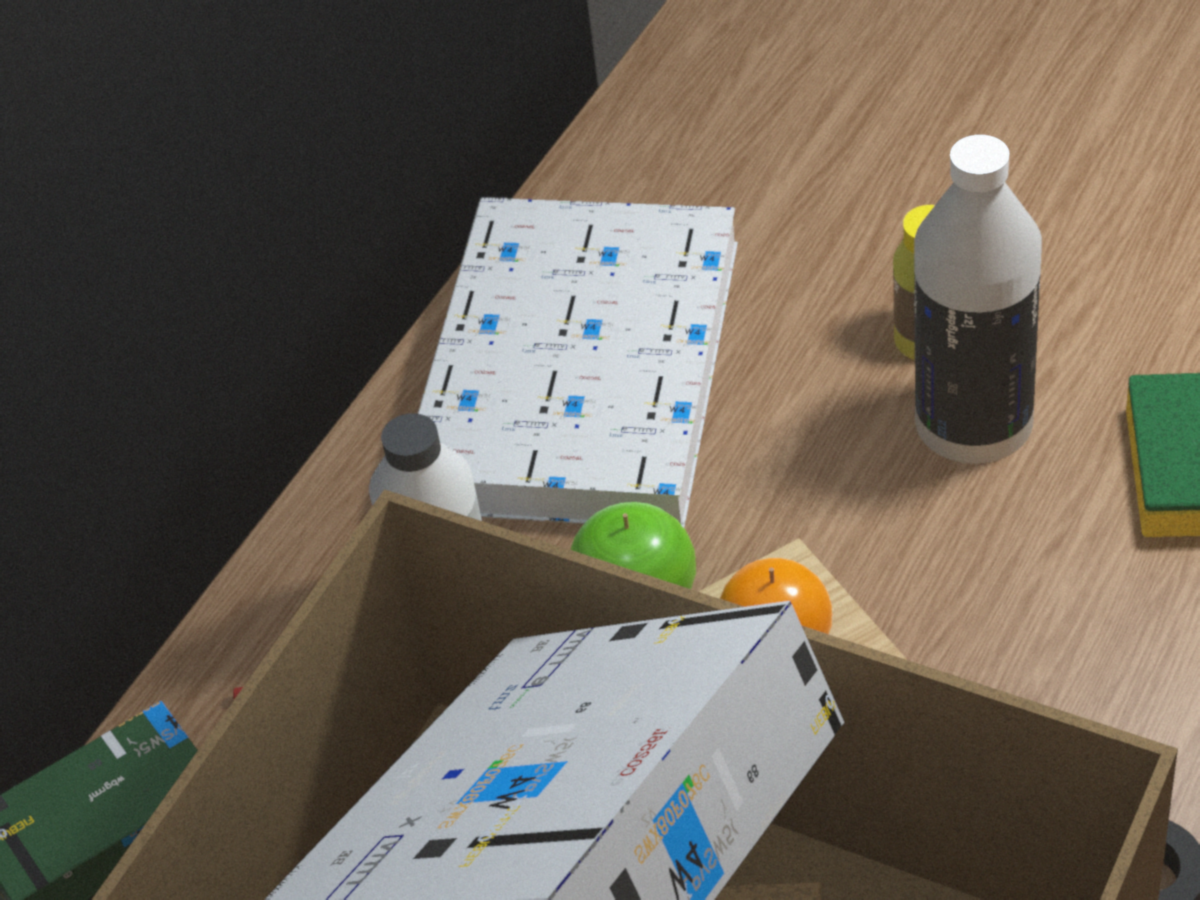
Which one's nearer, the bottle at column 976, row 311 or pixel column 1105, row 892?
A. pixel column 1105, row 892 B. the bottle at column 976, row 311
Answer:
A
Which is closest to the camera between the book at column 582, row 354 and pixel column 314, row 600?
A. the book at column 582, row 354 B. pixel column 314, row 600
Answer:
B
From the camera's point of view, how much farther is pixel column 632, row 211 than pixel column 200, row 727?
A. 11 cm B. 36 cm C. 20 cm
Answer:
C
